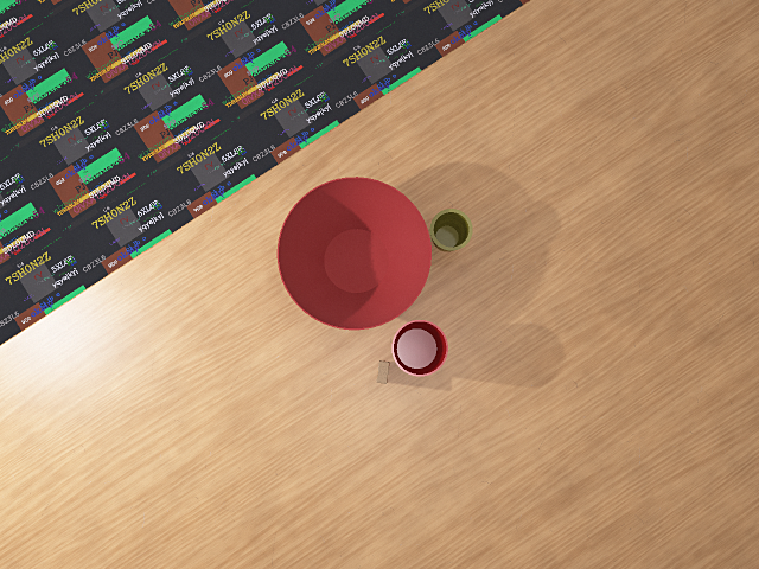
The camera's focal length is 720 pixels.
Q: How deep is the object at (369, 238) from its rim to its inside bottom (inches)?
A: ~3.1 inches
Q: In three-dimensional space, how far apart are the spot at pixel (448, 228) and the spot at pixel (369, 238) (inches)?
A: ~4.3 inches
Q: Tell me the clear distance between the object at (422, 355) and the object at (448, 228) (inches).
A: ~3.7 inches
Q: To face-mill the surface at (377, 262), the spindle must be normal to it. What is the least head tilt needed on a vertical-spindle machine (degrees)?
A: ~0°
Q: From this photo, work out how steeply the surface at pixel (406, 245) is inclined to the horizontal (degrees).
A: ~55°
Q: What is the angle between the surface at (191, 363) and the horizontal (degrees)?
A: ~0°
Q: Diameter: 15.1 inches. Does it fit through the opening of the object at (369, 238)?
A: No
